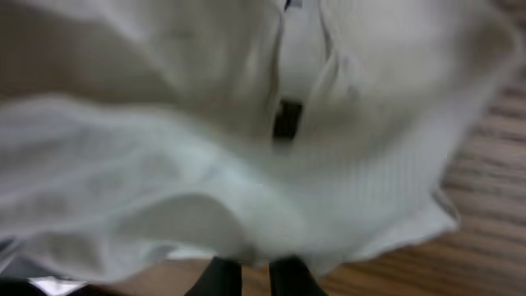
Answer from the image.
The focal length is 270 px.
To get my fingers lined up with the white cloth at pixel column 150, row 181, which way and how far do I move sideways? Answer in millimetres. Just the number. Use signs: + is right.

-40

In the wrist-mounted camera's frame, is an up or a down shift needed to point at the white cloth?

up

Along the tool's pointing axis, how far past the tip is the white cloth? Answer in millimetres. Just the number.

10

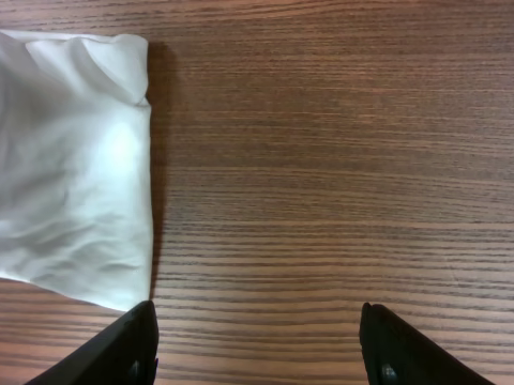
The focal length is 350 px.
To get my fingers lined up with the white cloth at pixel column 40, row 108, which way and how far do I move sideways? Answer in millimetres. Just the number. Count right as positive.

-145

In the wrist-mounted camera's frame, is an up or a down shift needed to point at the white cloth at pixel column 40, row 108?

up

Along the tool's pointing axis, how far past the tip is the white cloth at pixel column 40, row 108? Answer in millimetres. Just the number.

148

